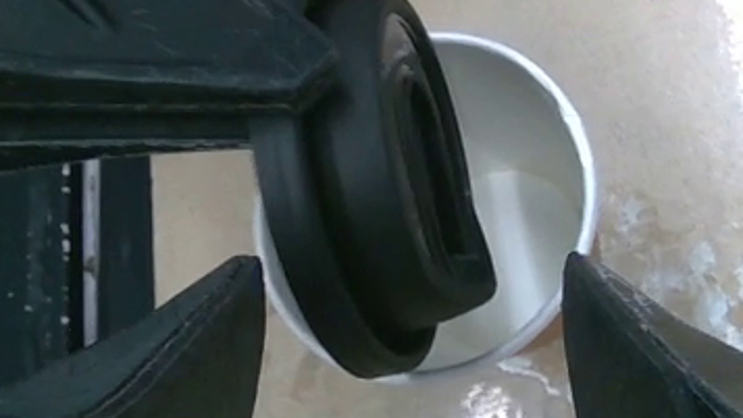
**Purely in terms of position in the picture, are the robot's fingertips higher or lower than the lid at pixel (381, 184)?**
lower

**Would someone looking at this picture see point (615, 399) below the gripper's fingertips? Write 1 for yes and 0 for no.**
1

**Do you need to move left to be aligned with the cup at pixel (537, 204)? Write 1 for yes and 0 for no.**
0

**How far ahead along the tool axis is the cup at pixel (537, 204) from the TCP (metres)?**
0.091

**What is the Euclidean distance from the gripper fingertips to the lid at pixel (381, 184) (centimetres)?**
1.9

